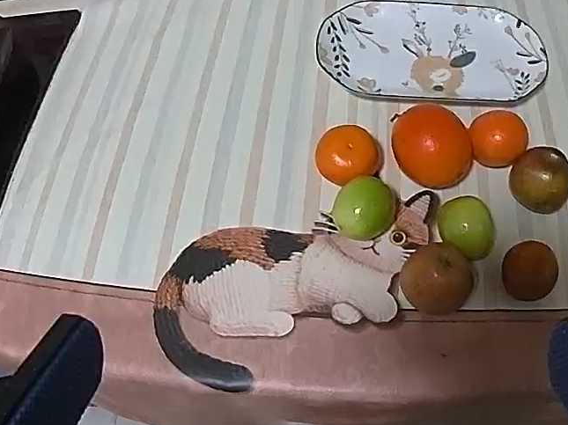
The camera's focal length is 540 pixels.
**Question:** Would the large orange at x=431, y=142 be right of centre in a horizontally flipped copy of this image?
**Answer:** No.

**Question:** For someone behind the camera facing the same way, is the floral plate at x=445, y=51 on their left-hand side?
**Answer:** No.

